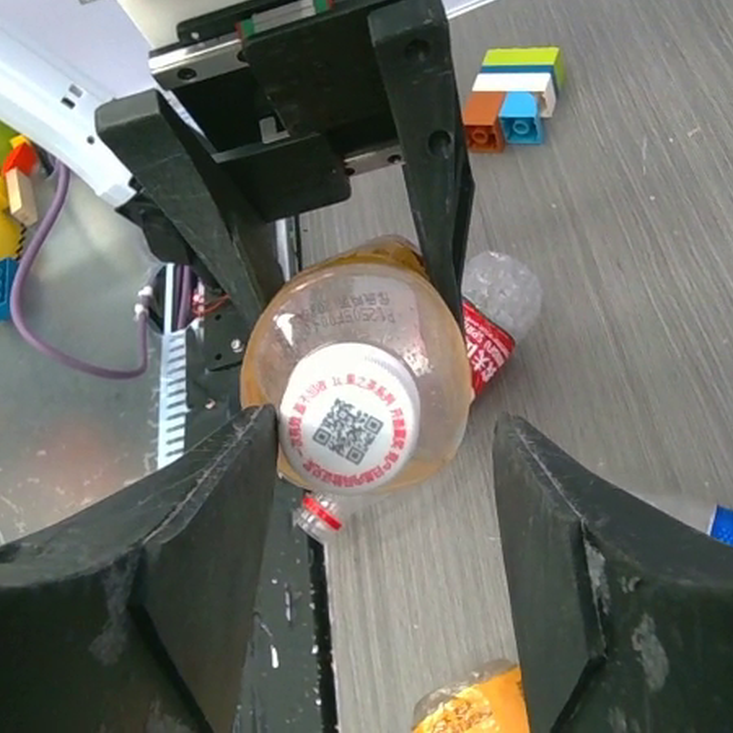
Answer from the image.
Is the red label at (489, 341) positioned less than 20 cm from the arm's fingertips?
no
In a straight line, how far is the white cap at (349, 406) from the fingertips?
Around 0.9 cm, I'd say.
